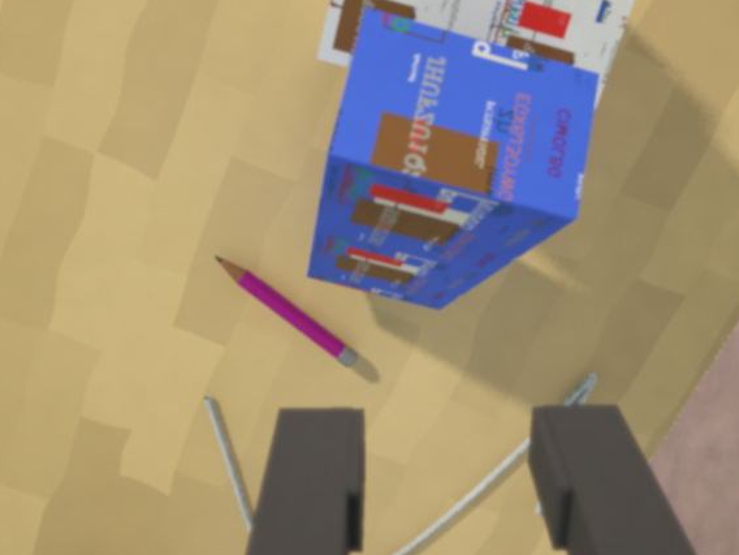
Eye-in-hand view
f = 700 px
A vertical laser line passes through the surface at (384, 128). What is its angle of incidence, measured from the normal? 32°
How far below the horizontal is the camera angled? 70°
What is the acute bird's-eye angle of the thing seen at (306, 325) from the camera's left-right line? 40°
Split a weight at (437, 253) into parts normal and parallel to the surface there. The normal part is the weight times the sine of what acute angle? 32°
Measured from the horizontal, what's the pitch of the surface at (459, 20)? 0°
